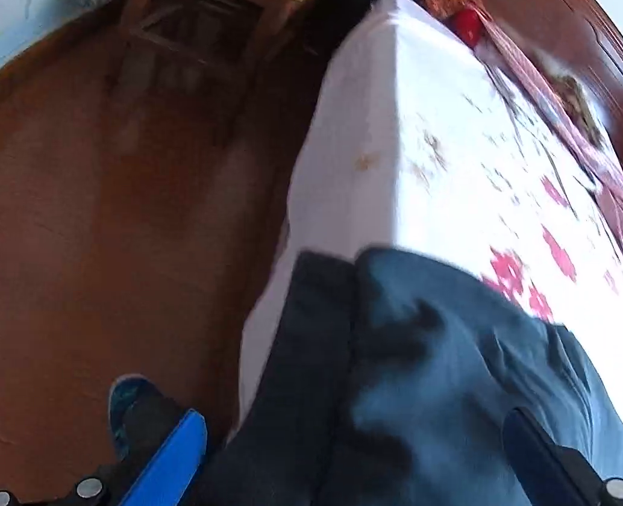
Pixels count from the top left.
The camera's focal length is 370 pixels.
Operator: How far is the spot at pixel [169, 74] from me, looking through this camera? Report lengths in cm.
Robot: 100.2 cm
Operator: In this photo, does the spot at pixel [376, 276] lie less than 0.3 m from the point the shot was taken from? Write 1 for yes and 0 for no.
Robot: 1
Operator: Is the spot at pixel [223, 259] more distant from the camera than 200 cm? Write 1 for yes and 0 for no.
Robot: 0
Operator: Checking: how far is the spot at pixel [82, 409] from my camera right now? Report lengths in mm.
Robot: 512 mm
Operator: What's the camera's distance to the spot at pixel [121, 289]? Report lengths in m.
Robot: 0.651 m
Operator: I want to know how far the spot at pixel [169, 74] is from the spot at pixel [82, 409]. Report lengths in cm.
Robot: 95.1 cm
